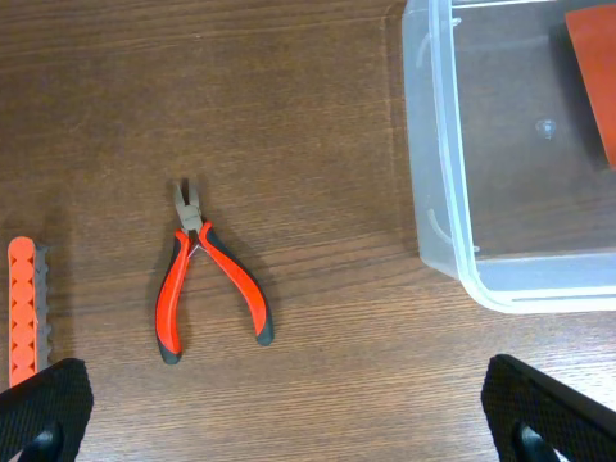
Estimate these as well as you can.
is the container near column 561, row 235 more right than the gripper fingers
yes
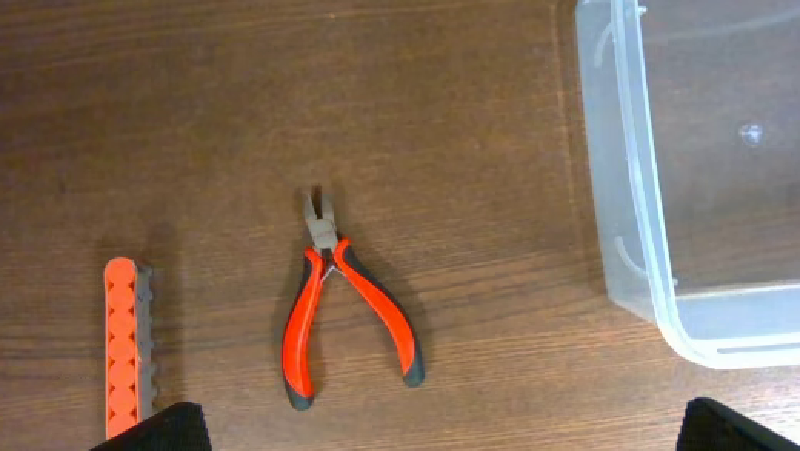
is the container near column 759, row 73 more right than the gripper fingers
yes
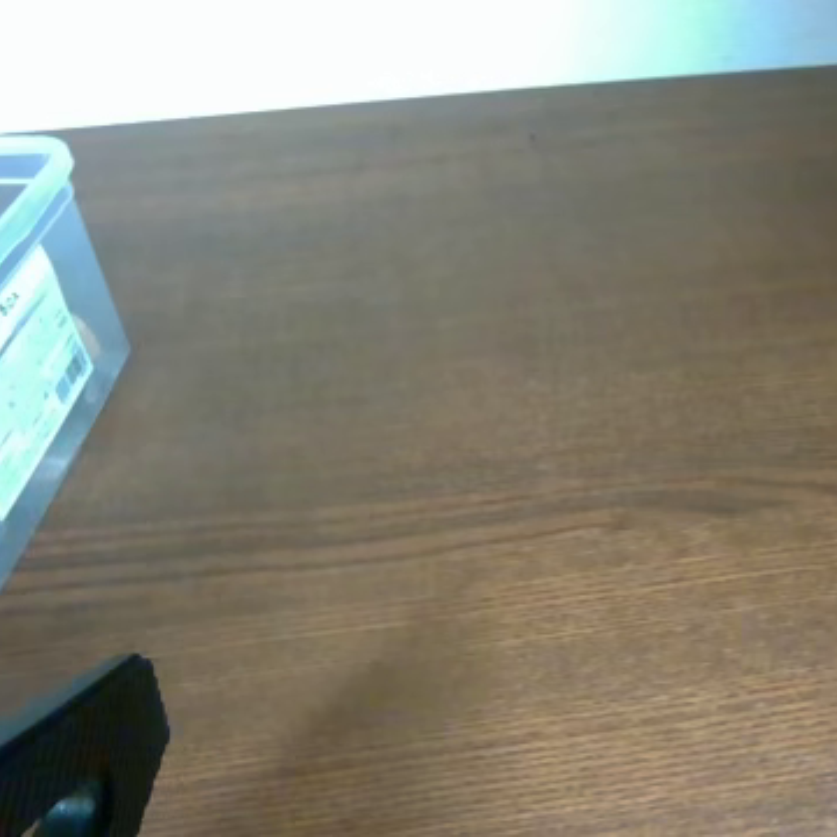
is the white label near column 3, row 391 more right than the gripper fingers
no
